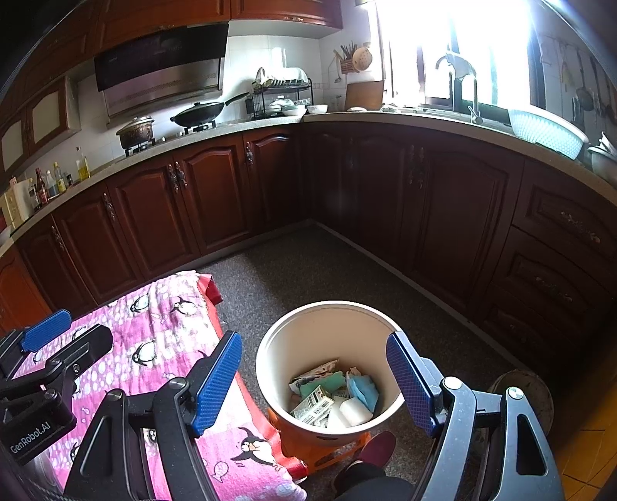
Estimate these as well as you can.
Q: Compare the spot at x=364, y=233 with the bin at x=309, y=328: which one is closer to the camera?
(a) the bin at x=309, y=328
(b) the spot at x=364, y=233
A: (a) the bin at x=309, y=328
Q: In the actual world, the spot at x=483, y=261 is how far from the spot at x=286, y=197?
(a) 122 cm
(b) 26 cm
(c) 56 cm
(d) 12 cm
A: (a) 122 cm
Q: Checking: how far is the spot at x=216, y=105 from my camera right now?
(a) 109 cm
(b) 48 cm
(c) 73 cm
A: (a) 109 cm
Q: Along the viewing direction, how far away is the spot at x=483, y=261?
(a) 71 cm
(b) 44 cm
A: (a) 71 cm
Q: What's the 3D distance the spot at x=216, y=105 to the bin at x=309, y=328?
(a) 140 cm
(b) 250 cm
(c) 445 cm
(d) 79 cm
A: (a) 140 cm
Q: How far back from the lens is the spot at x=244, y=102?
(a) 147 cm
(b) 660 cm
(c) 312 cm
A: (a) 147 cm
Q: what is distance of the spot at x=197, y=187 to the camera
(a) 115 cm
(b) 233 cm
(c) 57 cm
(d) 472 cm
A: (a) 115 cm
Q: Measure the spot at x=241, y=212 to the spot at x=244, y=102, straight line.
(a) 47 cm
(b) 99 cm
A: (b) 99 cm
